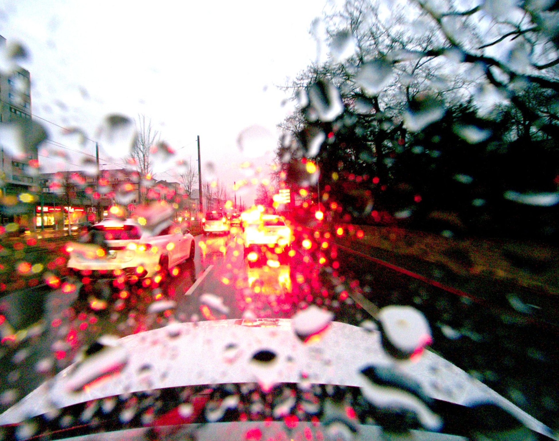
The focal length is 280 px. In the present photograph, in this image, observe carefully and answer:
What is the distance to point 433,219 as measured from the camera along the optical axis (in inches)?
386

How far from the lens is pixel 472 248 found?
6420mm

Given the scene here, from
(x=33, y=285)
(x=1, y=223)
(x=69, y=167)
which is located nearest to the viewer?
(x=33, y=285)

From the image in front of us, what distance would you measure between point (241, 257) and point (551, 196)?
7968mm

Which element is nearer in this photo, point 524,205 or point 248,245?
point 524,205

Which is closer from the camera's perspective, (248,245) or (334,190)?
(248,245)

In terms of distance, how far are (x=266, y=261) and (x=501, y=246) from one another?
683cm

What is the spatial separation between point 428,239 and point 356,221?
8548mm

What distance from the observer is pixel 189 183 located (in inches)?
945

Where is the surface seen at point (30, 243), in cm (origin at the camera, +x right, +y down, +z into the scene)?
(-1641, 146, 1686)

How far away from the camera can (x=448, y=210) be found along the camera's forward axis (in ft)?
32.1

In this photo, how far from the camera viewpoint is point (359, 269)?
7.66 metres

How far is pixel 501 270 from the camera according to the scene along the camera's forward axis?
18.9 feet

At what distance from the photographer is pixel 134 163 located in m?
14.4

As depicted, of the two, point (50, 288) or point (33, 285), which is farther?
point (33, 285)

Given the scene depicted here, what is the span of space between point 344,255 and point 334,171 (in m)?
5.73

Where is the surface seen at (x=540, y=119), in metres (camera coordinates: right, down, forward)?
(6.34, -2.47, 7.44)

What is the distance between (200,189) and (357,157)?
17.4 metres

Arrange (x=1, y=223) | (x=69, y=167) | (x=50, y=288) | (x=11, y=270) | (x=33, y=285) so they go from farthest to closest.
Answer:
(x=1, y=223) > (x=69, y=167) > (x=11, y=270) > (x=33, y=285) > (x=50, y=288)

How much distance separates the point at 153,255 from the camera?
5.51 metres

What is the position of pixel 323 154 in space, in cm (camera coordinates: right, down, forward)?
(294, -452, 1966)

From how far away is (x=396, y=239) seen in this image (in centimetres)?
968

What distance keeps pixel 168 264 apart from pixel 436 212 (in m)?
8.46
